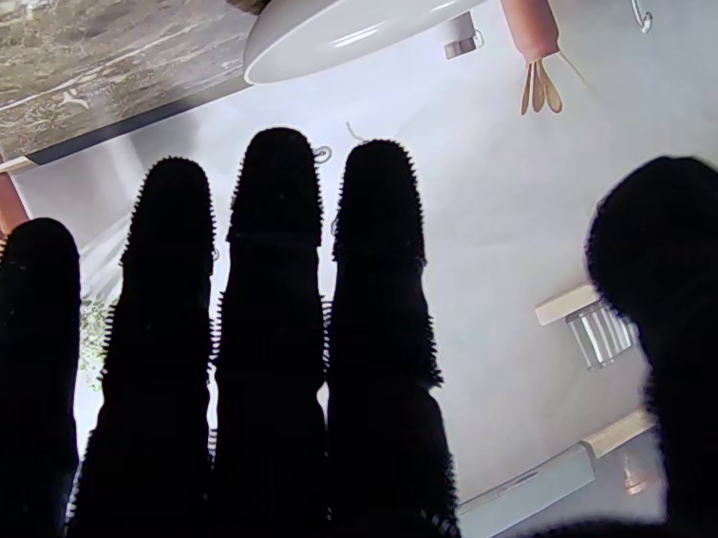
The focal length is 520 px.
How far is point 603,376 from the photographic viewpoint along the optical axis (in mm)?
810

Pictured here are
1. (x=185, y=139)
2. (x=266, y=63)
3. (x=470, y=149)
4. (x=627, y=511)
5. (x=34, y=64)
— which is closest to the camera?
(x=34, y=64)

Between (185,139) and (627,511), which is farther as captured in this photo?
(627,511)

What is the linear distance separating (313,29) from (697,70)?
2.426 feet

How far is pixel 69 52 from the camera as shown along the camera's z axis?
25.6 centimetres

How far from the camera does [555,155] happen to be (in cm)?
78.6

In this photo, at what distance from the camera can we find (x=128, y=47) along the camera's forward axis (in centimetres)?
28.9

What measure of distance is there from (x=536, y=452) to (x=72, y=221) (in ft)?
2.249

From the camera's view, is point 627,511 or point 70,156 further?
point 627,511

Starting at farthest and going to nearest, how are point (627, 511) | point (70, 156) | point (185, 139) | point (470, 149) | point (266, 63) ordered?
point (627, 511), point (470, 149), point (185, 139), point (70, 156), point (266, 63)

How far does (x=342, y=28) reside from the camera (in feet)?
1.211

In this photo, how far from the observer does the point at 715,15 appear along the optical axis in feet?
2.811

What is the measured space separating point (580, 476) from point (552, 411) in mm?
101

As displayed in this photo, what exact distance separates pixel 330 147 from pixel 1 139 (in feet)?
1.332

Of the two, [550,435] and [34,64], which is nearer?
[34,64]

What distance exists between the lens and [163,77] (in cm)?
39.5

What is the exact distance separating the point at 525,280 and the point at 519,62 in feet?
0.998

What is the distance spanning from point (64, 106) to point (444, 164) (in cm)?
50.9

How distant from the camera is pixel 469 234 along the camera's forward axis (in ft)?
2.463

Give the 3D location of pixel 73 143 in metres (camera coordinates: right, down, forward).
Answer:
(-0.316, -0.140, 0.526)

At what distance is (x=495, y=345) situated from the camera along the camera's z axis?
29.97 inches

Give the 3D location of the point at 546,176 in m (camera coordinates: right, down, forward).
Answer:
(0.256, -0.132, 0.783)

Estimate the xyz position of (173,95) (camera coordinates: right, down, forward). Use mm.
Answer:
(-180, -170, 476)
